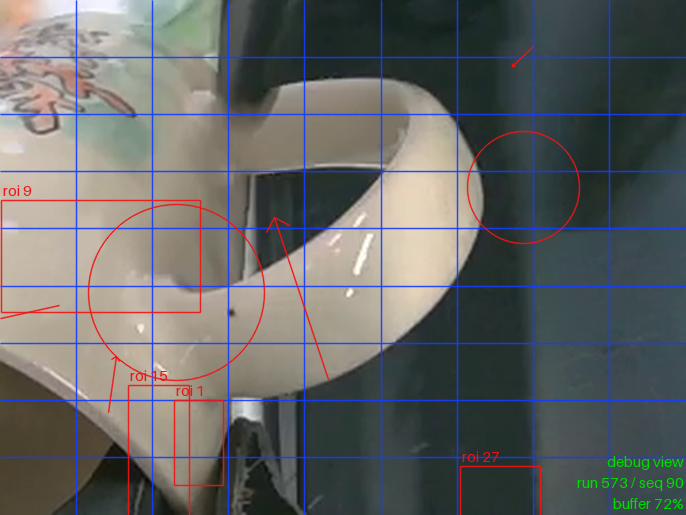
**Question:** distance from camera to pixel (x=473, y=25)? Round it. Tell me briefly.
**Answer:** Pixel (x=473, y=25) sits about 51 centimetres away.

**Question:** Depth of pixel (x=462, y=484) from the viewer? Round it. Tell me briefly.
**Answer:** About 46 centimetres.

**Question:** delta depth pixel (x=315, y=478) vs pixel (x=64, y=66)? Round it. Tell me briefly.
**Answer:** That's about 28 centimetres.

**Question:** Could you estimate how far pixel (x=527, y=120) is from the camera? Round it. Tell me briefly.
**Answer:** Depth: 51 centimetres.

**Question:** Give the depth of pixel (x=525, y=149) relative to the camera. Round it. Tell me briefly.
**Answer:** Maybe 51 centimetres.

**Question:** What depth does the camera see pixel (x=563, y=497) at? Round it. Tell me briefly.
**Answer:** Estimated at 48 centimetres.

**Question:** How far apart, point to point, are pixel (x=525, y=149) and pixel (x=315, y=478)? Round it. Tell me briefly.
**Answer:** roughly 22 centimetres

